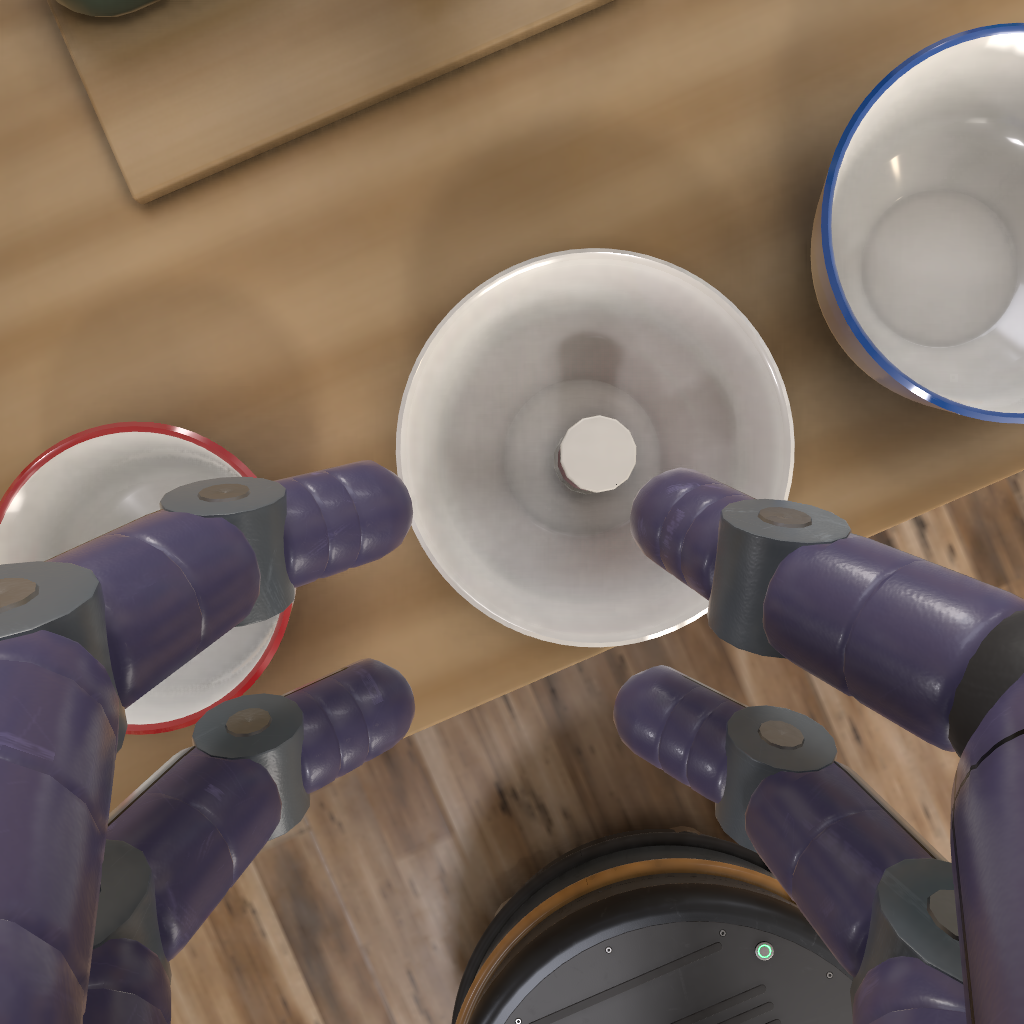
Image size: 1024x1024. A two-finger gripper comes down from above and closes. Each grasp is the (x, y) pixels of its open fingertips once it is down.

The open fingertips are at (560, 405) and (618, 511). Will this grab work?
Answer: Yes

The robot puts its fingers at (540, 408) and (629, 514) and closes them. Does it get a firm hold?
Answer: Yes

